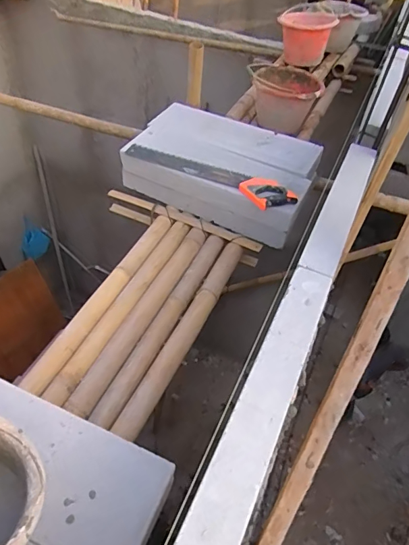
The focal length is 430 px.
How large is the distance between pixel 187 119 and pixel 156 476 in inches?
45.60

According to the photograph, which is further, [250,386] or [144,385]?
[144,385]

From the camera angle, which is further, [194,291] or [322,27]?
[322,27]

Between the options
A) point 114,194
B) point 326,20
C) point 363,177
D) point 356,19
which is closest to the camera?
point 363,177

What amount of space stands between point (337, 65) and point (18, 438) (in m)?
2.13

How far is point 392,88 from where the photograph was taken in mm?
1171

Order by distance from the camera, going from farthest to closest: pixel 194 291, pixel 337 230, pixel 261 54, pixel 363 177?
pixel 261 54
pixel 194 291
pixel 363 177
pixel 337 230

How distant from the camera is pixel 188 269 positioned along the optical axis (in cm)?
125.5

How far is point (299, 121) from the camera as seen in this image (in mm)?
1714

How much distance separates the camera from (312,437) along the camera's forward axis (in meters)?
0.80

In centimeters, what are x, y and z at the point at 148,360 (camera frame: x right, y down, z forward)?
(-13.7, 21.5, 104.5)

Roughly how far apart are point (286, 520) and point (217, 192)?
869mm

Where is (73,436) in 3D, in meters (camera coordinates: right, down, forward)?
(-0.236, 0.295, 0.774)

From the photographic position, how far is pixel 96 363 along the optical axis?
1.03m

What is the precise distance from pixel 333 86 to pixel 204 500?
77.05 inches

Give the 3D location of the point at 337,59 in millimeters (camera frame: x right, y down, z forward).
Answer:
(664, -1065, 2137)

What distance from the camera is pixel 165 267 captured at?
1.25 meters

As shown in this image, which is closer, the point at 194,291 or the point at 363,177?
the point at 363,177

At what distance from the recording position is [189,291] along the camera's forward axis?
3.957 ft

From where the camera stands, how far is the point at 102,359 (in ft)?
3.42

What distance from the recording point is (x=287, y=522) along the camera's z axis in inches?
32.48

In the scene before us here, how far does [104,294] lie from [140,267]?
133 mm

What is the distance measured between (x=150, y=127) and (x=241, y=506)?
1.20 m
